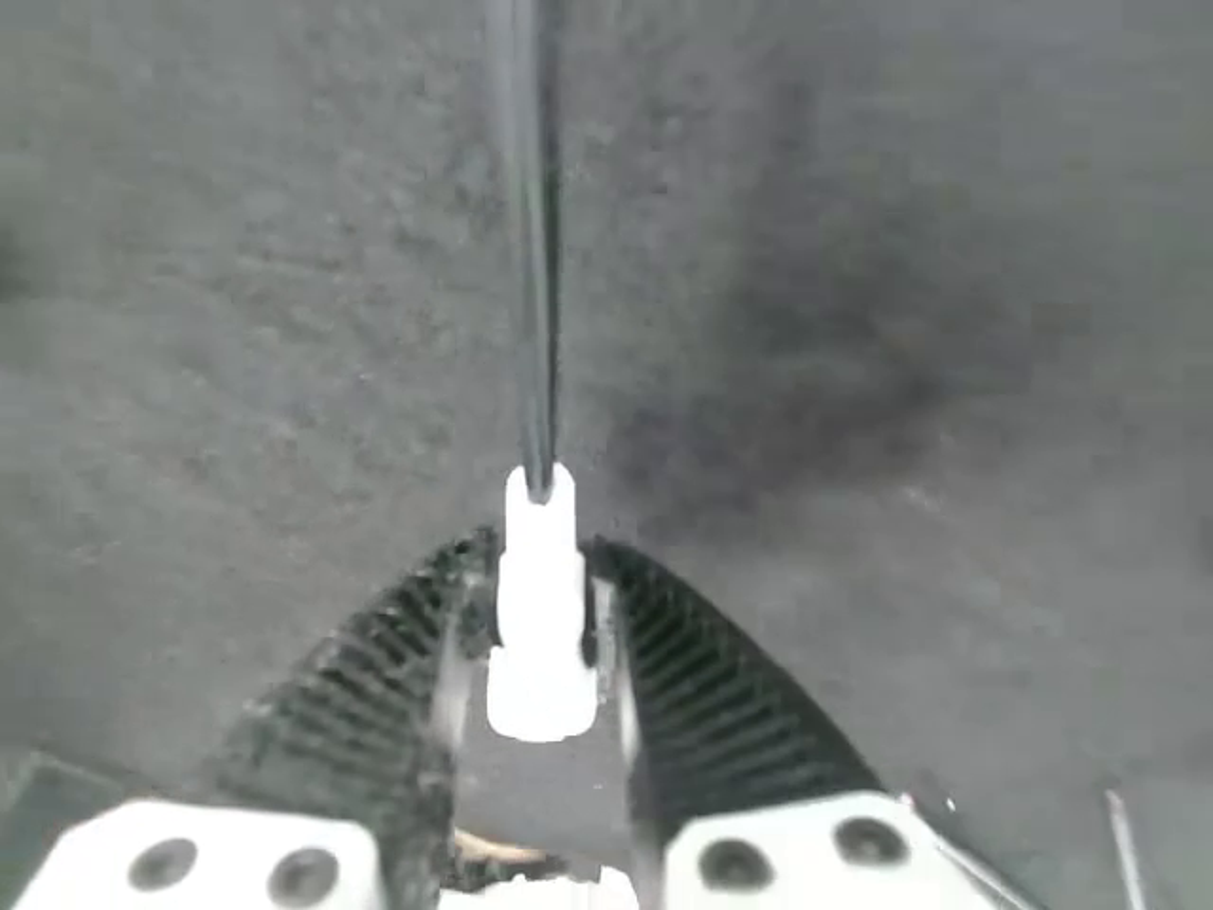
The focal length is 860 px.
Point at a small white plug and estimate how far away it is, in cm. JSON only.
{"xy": [541, 681], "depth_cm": 12.3}
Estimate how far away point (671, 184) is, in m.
0.101
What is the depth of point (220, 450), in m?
0.143
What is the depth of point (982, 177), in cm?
9.6
